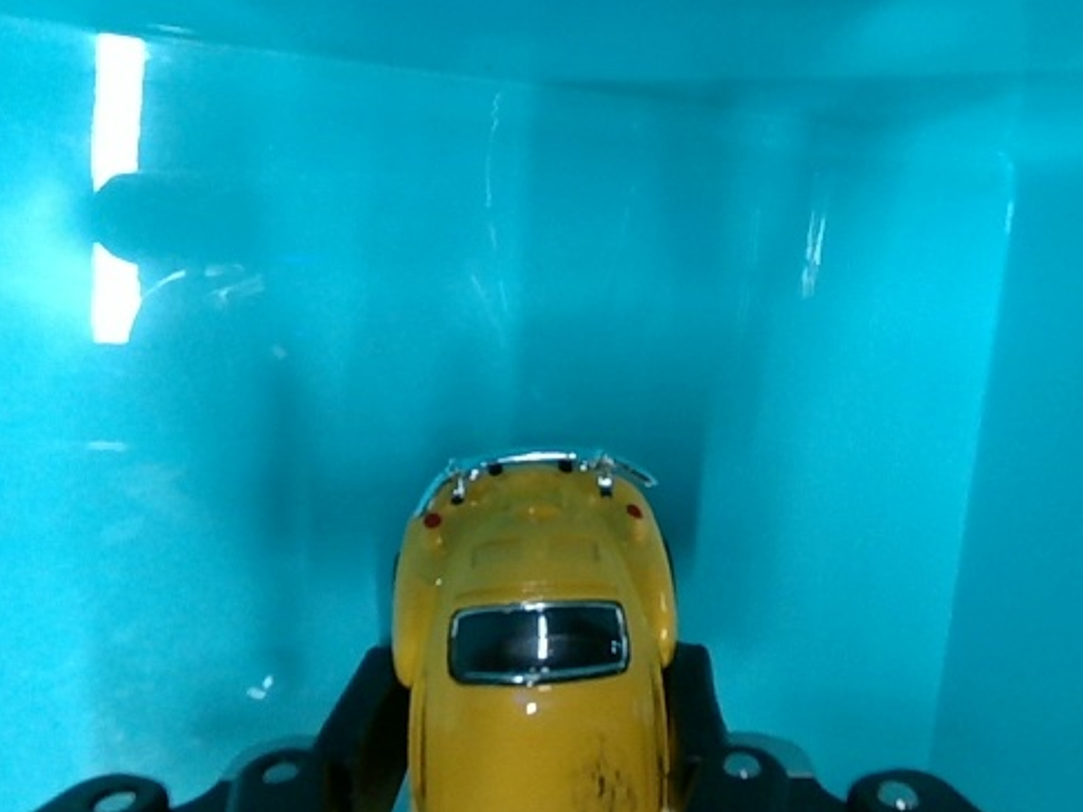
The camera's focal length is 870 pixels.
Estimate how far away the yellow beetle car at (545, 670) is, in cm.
13.5
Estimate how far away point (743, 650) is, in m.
0.185
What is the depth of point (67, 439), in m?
0.140
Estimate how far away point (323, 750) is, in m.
0.123
